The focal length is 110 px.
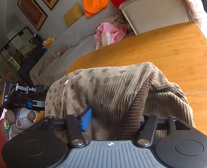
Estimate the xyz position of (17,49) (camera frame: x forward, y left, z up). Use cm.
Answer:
(214.7, 224.0, 88.4)

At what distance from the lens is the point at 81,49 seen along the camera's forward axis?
99.1cm

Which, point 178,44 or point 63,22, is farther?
point 63,22

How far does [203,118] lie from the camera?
0.307 ft

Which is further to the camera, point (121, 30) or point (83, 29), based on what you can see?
point (83, 29)

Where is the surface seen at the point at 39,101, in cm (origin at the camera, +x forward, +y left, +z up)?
(29.5, 19.2, -5.1)

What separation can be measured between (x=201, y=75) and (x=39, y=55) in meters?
2.737

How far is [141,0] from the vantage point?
29.0 cm

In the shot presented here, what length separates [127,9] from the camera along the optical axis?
0.349 metres

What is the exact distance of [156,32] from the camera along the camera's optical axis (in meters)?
0.301

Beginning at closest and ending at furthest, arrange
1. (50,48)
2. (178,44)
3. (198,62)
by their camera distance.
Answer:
(198,62), (178,44), (50,48)

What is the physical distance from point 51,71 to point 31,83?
119.4cm

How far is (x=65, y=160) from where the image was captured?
0.140 feet

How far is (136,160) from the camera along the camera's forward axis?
0.138 ft

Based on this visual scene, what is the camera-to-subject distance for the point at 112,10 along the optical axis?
90.7 centimetres

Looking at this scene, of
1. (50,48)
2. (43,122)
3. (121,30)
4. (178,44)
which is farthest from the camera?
(50,48)

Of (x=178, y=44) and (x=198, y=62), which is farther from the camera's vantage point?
(x=178, y=44)

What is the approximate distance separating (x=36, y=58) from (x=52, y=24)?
88.2cm

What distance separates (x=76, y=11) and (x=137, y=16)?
131.5 cm

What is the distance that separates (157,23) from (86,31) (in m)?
1.109

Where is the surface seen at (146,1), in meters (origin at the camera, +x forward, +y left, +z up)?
(0.283, -0.142, 0.286)

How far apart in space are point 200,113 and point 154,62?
148 millimetres

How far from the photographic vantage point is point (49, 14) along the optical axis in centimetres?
160.4
